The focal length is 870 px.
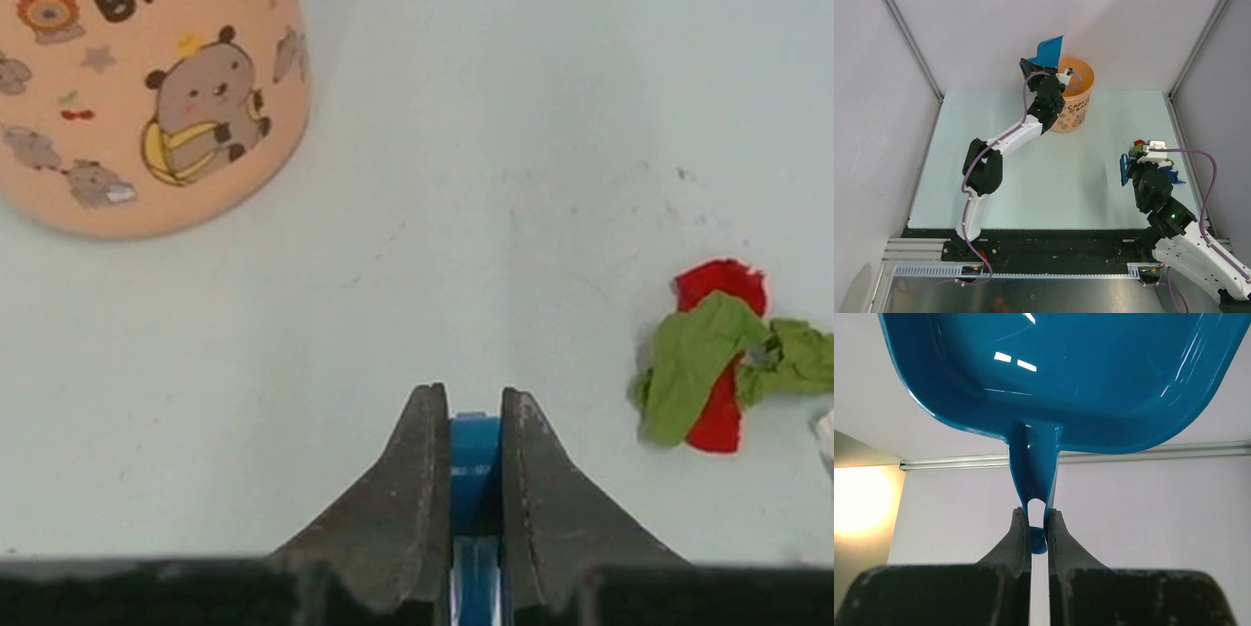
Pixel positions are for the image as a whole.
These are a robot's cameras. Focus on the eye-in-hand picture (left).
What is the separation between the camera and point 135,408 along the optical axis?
0.448 meters

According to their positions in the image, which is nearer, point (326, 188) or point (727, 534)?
point (727, 534)

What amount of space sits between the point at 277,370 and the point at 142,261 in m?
0.114

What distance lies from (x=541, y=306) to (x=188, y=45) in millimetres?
217

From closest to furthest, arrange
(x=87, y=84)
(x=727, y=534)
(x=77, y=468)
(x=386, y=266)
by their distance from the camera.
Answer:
(x=727, y=534), (x=87, y=84), (x=77, y=468), (x=386, y=266)

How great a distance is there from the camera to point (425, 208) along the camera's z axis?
1.662 ft

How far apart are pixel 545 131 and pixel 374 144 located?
0.349 feet

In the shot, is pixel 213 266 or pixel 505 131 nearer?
pixel 213 266

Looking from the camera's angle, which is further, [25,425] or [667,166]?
[667,166]

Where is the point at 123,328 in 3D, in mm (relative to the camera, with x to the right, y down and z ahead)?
(-157, 8, 477)

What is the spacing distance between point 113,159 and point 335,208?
0.409 ft

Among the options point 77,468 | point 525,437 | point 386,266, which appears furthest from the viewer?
point 386,266

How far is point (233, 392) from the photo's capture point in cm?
44.7

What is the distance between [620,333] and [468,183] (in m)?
0.136

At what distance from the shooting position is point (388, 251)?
0.491 meters

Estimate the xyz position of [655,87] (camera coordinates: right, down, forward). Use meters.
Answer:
(0.155, -0.147, 0.551)

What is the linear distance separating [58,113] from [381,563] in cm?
39.5

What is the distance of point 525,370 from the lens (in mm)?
438

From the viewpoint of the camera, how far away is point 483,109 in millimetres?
551

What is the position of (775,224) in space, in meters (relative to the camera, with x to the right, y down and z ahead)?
(0.204, -0.051, 0.478)

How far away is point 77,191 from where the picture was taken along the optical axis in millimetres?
465

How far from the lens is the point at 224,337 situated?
468 mm

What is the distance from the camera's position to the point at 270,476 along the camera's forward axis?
41.9 cm
